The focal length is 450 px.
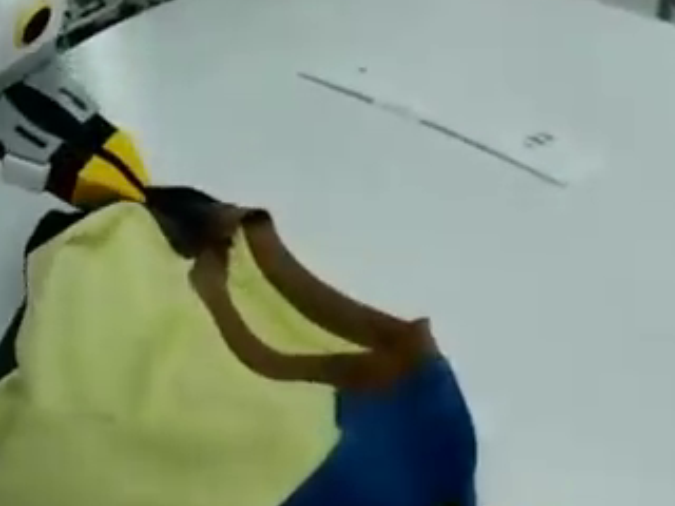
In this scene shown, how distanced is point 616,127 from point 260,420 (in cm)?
30.2

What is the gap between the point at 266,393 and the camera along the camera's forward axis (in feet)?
0.522

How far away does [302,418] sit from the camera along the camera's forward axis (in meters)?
0.149

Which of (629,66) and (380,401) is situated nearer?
(380,401)

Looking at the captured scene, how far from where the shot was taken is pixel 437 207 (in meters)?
0.231

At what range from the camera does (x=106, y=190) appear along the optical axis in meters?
0.235

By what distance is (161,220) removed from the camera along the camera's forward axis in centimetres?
23.8

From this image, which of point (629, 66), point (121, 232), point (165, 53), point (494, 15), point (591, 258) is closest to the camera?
point (591, 258)

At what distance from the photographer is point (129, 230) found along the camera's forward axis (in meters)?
0.212

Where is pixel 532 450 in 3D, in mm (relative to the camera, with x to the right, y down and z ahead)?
(63, 66, 128)

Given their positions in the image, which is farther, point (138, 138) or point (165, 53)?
point (165, 53)

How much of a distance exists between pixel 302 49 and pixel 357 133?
255 mm

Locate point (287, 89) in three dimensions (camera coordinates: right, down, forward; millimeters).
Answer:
(-52, -152, 400)

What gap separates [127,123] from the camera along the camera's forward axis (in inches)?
17.39

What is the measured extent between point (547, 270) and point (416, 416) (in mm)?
94

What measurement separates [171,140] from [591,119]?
344 millimetres

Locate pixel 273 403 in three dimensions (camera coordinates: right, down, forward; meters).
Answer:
(-0.025, 0.053, 0.155)

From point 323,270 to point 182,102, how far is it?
33.4 centimetres

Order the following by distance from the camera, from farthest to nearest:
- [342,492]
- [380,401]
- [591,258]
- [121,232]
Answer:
[121,232] → [591,258] → [380,401] → [342,492]

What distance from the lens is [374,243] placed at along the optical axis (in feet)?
0.717

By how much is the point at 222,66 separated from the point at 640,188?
0.482 m

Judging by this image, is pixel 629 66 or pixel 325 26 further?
pixel 325 26

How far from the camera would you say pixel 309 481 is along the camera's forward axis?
0.131 m
